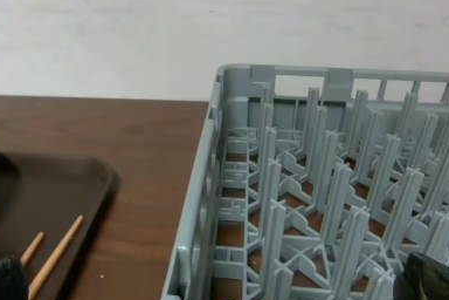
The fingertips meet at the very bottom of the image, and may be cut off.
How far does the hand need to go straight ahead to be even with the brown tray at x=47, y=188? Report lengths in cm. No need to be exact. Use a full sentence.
Counting only the direction the gripper points, the brown tray at x=47, y=188 is ahead of the jaw tips by 28 cm.
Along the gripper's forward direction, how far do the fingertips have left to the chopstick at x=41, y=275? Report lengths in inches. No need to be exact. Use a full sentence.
Measured along the approach axis, the fingertips are short of the chopstick at x=41, y=275 by 6 in.
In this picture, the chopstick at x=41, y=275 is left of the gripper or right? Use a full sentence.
To bring the tool in line with the chopstick at x=41, y=275, nudge it left.
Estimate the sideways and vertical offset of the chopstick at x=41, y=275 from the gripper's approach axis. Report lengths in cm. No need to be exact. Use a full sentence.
The alignment correction needed for the chopstick at x=41, y=275 in the gripper frame is 13 cm to the left and 14 cm down.
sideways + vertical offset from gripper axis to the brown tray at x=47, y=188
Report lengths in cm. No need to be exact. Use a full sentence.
Aligning the claw with the brown tray at x=47, y=188 in the gripper frame takes 17 cm to the left and 14 cm down.
